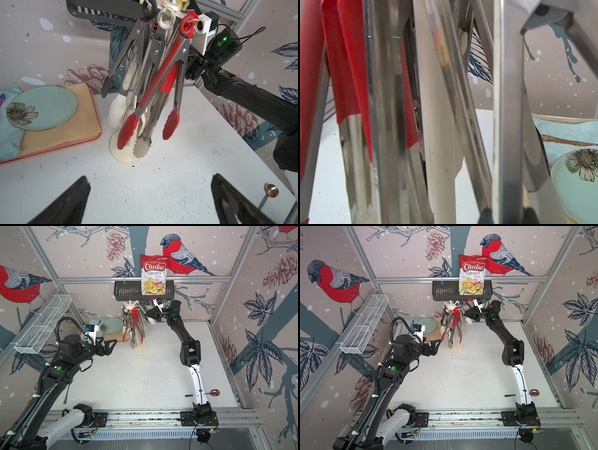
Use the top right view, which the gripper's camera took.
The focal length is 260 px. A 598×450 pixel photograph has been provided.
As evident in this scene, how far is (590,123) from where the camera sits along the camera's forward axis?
599mm

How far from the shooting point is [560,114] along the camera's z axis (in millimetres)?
744

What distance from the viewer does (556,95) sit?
0.721 metres

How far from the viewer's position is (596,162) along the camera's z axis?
1.668 feet
